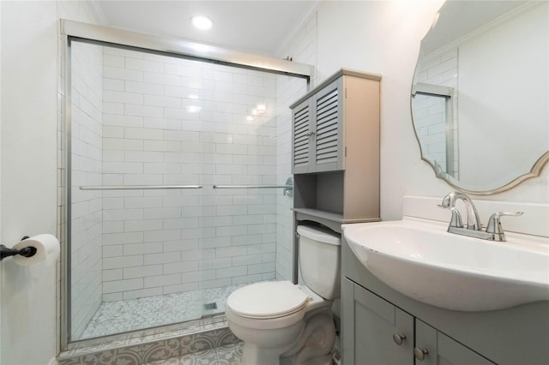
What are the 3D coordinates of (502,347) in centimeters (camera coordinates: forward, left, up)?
(49, -47, -34)

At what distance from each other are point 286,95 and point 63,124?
1.71m

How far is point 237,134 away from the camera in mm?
2389

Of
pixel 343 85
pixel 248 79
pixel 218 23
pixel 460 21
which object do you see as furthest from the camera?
pixel 248 79

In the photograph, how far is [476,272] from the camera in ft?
1.48

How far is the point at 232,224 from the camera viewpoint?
236 cm

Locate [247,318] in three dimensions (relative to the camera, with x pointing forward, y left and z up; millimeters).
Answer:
(1127, 128, -646)

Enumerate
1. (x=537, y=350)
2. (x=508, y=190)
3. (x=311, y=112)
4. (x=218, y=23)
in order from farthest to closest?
(x=218, y=23) → (x=311, y=112) → (x=508, y=190) → (x=537, y=350)

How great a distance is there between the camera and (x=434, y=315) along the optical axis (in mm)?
622

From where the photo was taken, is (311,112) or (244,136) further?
(244,136)

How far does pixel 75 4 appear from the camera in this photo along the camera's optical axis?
5.17 feet

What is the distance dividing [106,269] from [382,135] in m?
2.41

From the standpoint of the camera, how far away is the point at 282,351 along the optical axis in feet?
4.07

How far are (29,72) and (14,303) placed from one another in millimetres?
1033

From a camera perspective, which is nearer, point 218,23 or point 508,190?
point 508,190

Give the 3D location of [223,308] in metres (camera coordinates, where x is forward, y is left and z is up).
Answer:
(1.89, 0.41, -1.00)

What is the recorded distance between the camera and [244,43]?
2332mm

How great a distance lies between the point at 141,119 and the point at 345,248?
2.11 metres

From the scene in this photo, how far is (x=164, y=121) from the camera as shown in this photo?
7.39ft

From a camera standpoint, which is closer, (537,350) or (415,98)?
(537,350)

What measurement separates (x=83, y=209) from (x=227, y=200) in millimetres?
1114

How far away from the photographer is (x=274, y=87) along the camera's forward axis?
2.45 m

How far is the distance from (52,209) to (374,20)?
2058 mm
